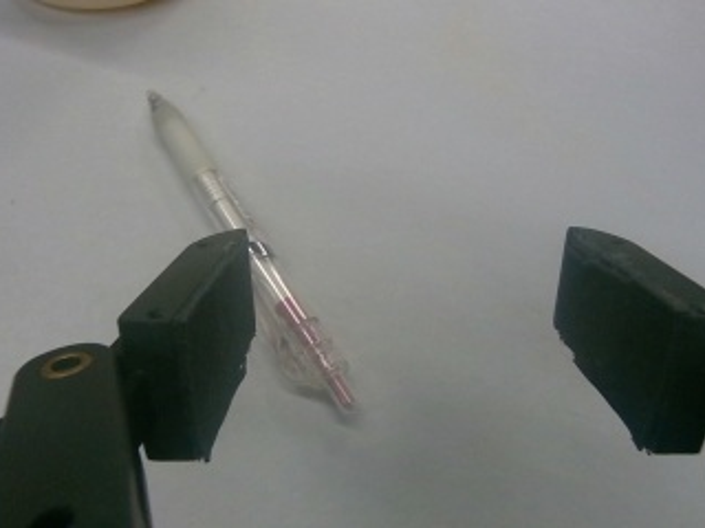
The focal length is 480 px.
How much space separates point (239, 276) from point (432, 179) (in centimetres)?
11.6

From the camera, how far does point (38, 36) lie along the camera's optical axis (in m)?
0.222

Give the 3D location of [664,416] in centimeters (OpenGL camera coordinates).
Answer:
(4.8, -2.4, -7.2)

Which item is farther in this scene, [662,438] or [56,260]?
[56,260]

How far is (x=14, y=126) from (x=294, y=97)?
111 millimetres

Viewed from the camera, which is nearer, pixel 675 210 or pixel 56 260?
pixel 56 260

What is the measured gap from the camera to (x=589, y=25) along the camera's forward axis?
0.250 metres

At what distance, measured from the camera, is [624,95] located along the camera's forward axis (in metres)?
0.222

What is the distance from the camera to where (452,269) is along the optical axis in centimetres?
16.8

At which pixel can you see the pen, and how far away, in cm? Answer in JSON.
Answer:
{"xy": [276, 282], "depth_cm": 16.3}

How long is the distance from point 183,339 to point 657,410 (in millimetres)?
73

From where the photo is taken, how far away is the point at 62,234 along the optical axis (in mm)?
170

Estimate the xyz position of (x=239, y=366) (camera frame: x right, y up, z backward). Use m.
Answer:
(-0.021, -0.019, -0.092)

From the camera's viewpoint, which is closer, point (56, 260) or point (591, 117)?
point (56, 260)

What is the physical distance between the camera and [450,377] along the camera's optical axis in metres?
0.147

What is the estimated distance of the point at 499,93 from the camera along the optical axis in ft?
0.715

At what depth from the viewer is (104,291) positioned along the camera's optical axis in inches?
6.25

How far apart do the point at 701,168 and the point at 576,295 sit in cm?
16.1
